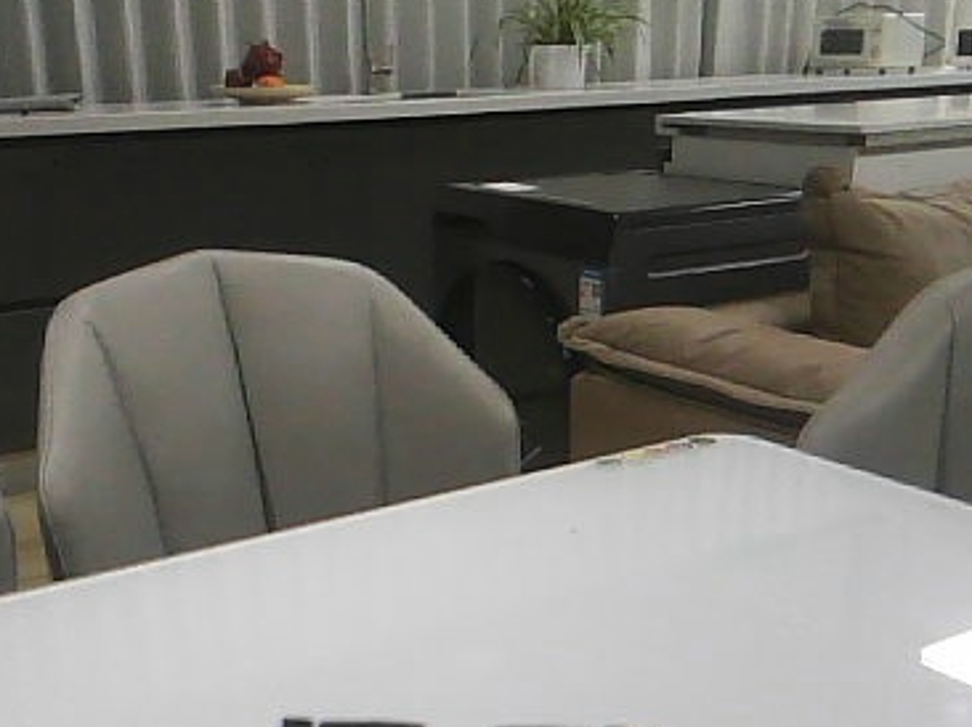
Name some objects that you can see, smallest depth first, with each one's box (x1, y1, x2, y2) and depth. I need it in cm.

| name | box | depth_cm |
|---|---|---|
| gray upholstered chair | [40, 249, 518, 576] | 126.8 |
| brown cushion | [560, 305, 866, 411] | 185.7 |

